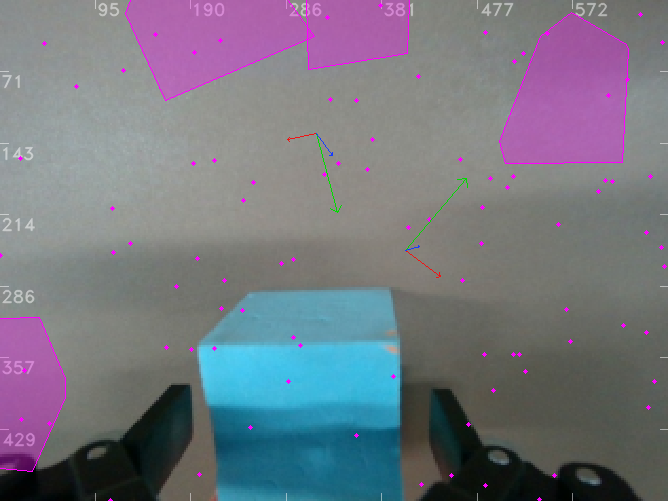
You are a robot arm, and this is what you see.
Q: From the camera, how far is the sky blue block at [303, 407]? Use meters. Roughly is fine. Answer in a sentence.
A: The z-distance from the camera to the sky blue block at [303, 407] is 0.12 metres.
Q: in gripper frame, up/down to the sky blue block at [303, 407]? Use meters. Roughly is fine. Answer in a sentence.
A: In the wrist camera image, the vertical offset of the sky blue block at [303, 407] from the gripper's pointing line is 0.02 metres up.
